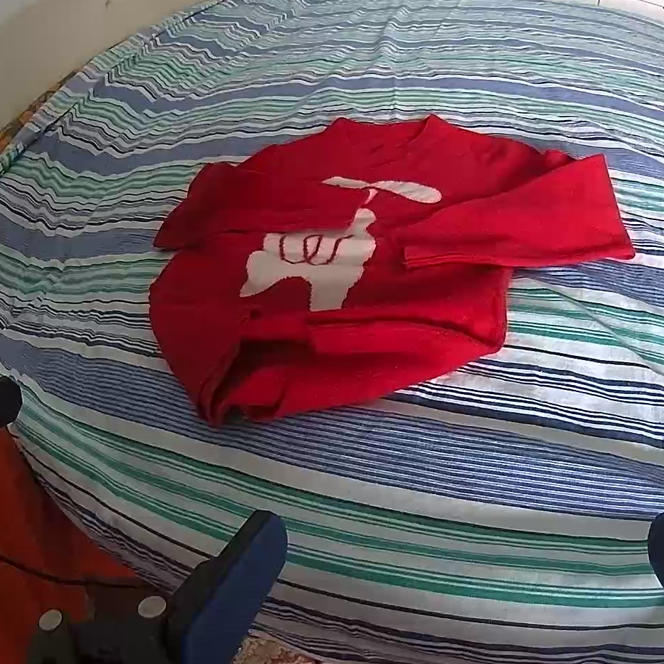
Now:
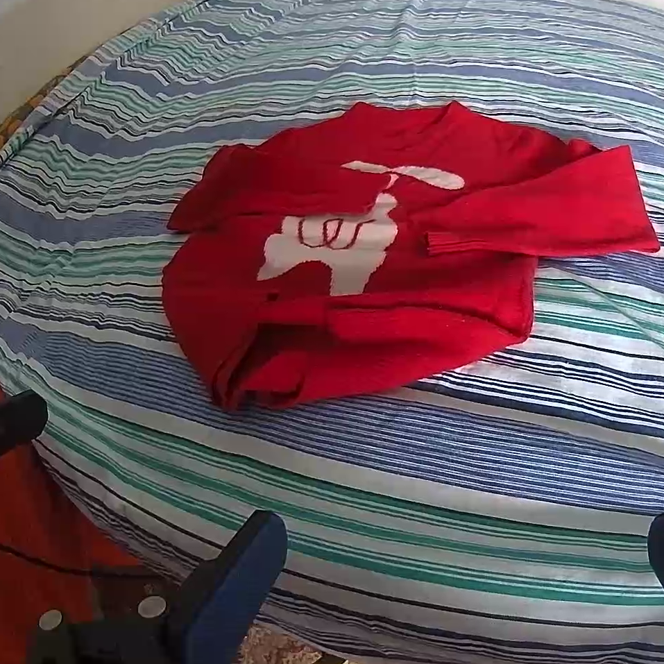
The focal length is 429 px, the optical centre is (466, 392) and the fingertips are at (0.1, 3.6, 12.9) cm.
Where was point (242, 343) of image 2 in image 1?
[226, 359]
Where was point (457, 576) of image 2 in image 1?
[435, 581]
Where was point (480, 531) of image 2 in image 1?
[457, 538]
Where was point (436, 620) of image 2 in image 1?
[415, 624]
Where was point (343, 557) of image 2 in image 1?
[326, 564]
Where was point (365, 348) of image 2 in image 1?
[344, 362]
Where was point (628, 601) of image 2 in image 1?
[605, 603]
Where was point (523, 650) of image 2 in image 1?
[501, 653]
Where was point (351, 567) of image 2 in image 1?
[333, 573]
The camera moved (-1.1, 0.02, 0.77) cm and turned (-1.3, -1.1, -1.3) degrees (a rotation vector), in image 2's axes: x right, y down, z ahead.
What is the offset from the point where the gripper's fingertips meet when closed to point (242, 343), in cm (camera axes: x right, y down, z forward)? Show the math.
In image 1: (226, 359)
Lens distortion: too large to triangulate
Estimated depth ~ 29.7 cm
Right of the camera ~ -17.2 cm
Down from the camera ~ -3.8 cm
From the fingertips = (right, down, depth) - fingertips = (-17.2, -3.8, 29.7) - (0.1, 3.6, 12.9) = (-17.3, -7.4, 16.8) cm
Between the fingers? no
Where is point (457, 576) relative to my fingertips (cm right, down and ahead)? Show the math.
In image 1: (435, 581)
Lens distortion: too large to triangulate
Estimated depth ~ 22.6 cm
Right of the camera ~ -0.5 cm
Down from the camera ~ 10.4 cm
From the fingertips = (right, down, depth) - fingertips = (-0.5, 10.4, 22.6) - (0.1, 3.6, 12.9) = (-0.6, 6.8, 9.7) cm
Between the fingers? no
